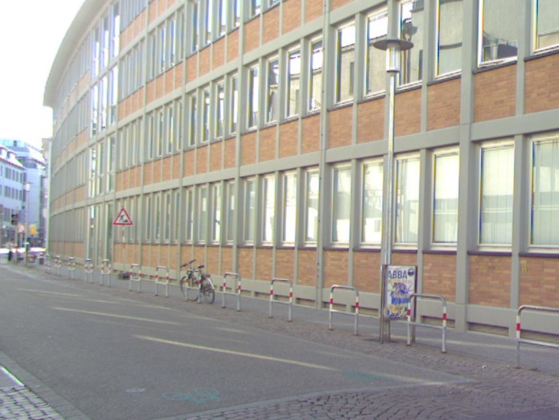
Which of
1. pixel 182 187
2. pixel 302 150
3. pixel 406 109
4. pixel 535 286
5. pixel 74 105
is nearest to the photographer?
pixel 535 286

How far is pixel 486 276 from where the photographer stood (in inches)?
479

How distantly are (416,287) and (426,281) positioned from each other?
2046 mm

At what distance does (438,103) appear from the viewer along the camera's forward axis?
13533 mm

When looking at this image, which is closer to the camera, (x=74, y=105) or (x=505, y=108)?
(x=505, y=108)

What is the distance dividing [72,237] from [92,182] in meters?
8.20

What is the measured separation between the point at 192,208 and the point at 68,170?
92.0ft

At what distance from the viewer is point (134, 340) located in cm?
1075

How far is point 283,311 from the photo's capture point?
52.6 ft

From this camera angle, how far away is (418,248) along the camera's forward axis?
13.8m

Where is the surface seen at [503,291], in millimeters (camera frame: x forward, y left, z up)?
(11768, -3874, -1353)

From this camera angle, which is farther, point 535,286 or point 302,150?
point 302,150

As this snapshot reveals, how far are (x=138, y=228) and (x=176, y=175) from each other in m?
5.27

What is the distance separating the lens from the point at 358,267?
1580 cm

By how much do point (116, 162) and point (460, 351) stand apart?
27.6 metres

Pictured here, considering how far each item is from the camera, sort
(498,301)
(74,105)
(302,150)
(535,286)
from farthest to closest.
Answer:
(74,105)
(302,150)
(498,301)
(535,286)

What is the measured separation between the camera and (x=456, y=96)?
13123mm

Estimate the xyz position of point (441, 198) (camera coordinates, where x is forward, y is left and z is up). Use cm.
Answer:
(1349, -315, 22)

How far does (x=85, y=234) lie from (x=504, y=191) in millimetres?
33607

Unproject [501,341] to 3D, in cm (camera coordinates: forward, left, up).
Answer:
(1094, -358, -205)

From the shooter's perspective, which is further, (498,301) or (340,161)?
(340,161)

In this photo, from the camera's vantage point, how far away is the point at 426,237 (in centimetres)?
1376

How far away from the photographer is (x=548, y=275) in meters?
10.9
